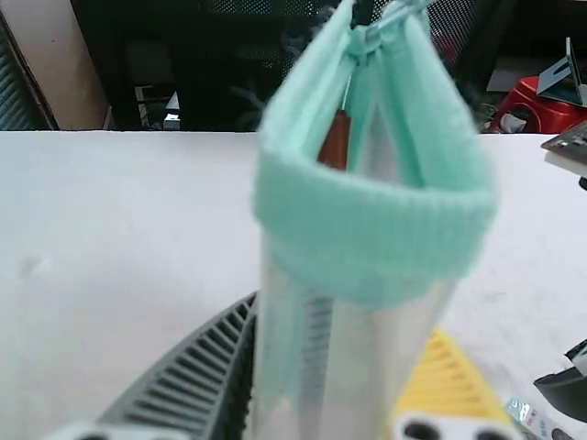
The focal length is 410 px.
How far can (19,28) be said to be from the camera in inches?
34.67

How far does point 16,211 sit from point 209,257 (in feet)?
0.59

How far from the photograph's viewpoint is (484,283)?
33.3 cm

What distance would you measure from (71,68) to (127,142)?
841 millimetres

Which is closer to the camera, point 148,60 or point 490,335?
point 490,335

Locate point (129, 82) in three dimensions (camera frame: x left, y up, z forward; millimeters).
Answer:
(626, 534, 1588)

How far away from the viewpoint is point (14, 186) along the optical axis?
1.273ft

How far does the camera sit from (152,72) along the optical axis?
5.341ft

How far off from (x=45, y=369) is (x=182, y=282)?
101mm

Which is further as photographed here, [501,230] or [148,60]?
[148,60]

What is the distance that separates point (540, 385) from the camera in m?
0.19

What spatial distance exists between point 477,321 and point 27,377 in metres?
0.30

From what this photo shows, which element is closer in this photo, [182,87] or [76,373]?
[76,373]

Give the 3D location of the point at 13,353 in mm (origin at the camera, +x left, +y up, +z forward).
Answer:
(178, -83, 262)

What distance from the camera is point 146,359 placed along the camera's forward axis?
0.27m

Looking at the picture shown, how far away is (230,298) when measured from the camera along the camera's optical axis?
12.06 inches

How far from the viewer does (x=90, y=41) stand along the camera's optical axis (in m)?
1.27
